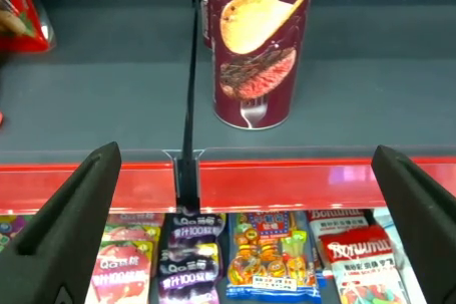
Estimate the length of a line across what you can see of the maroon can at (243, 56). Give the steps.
Physical size ≈ 6.0 cm
Edges: (213, 56), (298, 56)
Apparent size = 298 - 213 = 85 px
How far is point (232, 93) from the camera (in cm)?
24.6
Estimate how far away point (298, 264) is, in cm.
59.4
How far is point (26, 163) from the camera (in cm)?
24.7
